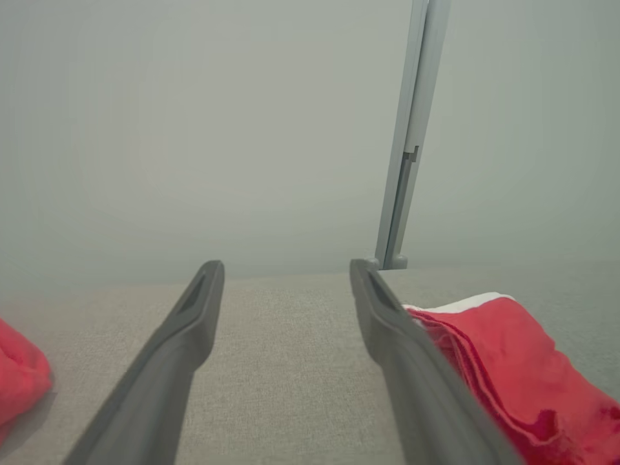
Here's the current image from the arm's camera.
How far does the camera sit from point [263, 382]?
around 260 millimetres
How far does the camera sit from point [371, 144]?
around 672 millimetres
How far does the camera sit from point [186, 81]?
around 550 millimetres
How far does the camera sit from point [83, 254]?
around 614 millimetres
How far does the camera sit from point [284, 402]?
around 242 millimetres
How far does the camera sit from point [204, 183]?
around 622 millimetres
